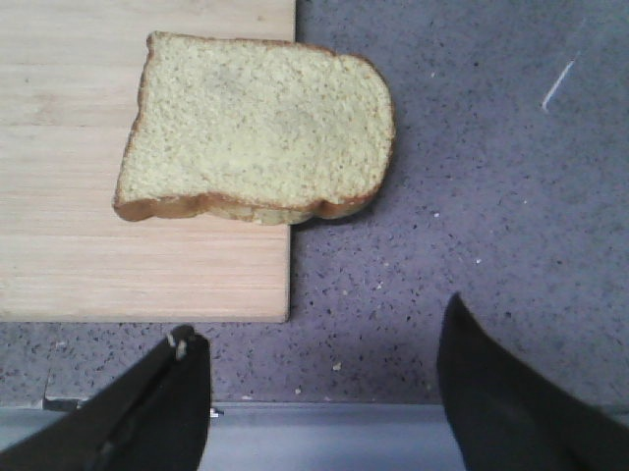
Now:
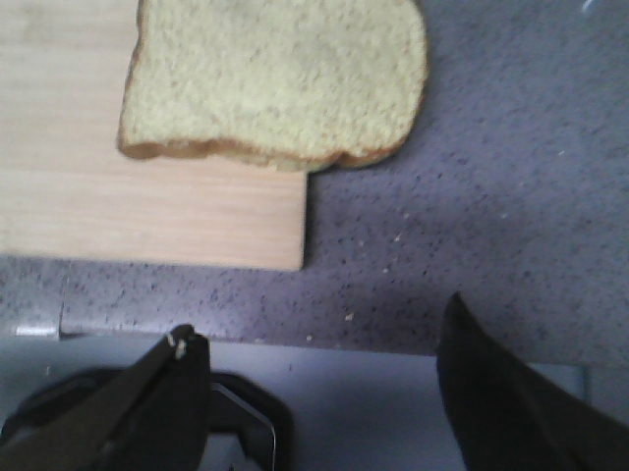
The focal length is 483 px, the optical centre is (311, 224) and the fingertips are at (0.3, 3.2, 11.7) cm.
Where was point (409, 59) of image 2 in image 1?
[378, 121]
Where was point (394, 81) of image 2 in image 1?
[365, 140]
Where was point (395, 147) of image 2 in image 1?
[370, 195]
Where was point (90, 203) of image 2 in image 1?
[85, 263]
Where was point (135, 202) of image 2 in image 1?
[127, 260]
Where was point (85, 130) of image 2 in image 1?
[85, 196]
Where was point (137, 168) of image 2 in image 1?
[131, 228]
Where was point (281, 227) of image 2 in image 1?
[266, 276]
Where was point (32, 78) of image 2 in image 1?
[40, 153]
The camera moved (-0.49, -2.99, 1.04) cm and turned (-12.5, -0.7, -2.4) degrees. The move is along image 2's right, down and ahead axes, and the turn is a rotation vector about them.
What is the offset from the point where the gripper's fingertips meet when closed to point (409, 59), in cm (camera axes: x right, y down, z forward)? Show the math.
Match in image 1: (378, 121)
Lens distortion: small
Without the rotation = (378, 121) rotated by (12.5, 0.7, 2.4) degrees = (396, 7)
Parallax in y = 7 - 59 = -52 px
Pixels from centre = 7 - 224 = -217 px
Depth = (focal length * move down - pixels from centre * move ahead) / parallax = (483 * (-2.99) - (-217) * 1.04) / (-52) = (-1444.17 - (-225.68)) / (-52) = -1218.49 / (-52) = 23.4 cm
Right of the camera = (x - centre x) * depth / focal length = (409 - 311) * 23.4 / 483 = 4.7 cm
Down from the camera = (y - centre y) * depth / focal length = (59 - 224) * 23.4 / 483 = -8.0 cm
From the fingertips = (right, down, depth) - fingertips = (4.7, -8.0, 23.4) - (0.3, 3.2, 11.7) = (4.4, -11.2, 11.7) cm
Between the fingers? no
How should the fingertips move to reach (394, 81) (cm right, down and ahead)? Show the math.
Match in image 1: (365, 140)
Lens distortion: small
Without the rotation = (365, 140) rotated by (12.5, 0.7, 2.4) degrees = (381, 28)
Parallax in y = 28 - 81 = -53 px
Pixels from centre = 28 - 224 = -196 px
Depth = (focal length * move down - pixels from centre * move ahead) / parallax = (483 * (-2.99) - (-196) * 1.04) / (-53) = (-1444.17 - (-203.84)) / (-53) = -1240.33 / (-53) = 23.4 cm
Right of the camera = (x - centre x) * depth / focal length = (394 - 311) * 23.4 / 483 = 4.0 cm
Down from the camera = (y - centre y) * depth / focal length = (81 - 224) * 23.4 / 483 = -6.9 cm
From the fingertips = (right, down, depth) - fingertips = (4.0, -6.9, 23.4) - (0.3, 3.2, 11.7) = (3.7, -10.1, 11.7) cm
Between the fingers? no
